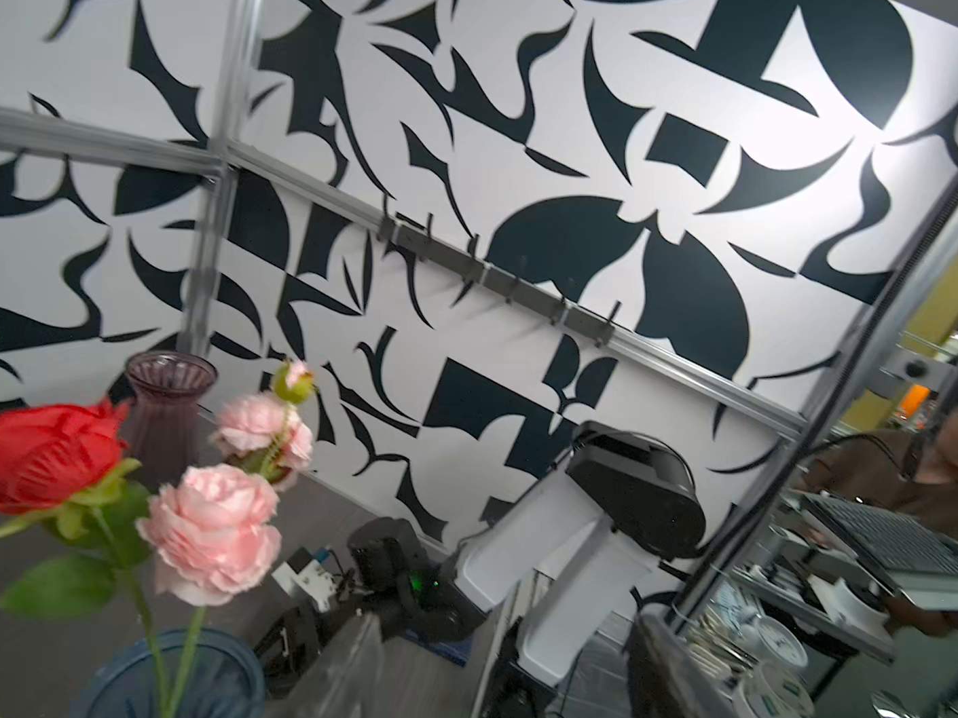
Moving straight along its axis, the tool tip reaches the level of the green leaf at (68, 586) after 5 inches.
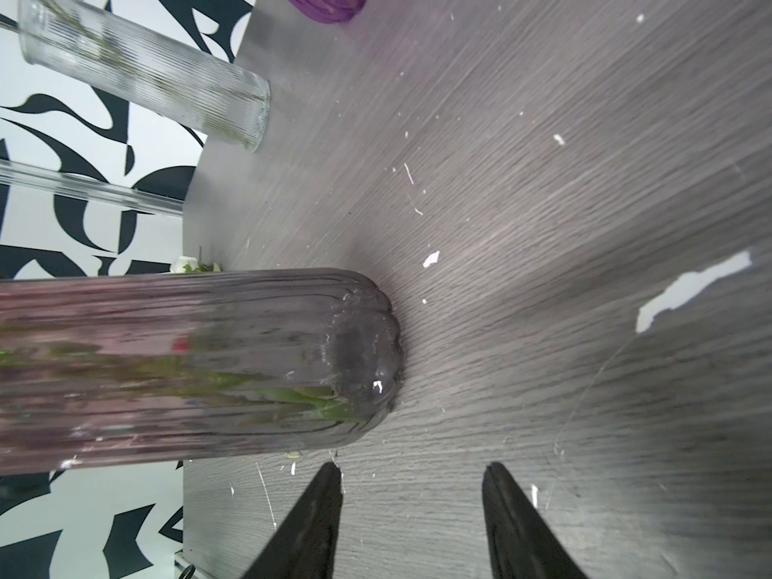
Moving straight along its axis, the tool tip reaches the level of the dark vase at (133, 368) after 2 inches.
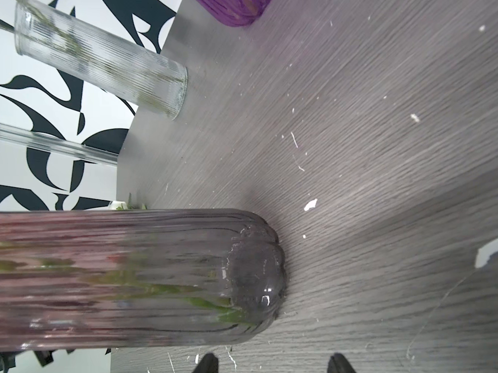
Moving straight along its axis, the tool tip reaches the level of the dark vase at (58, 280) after 2 inches.
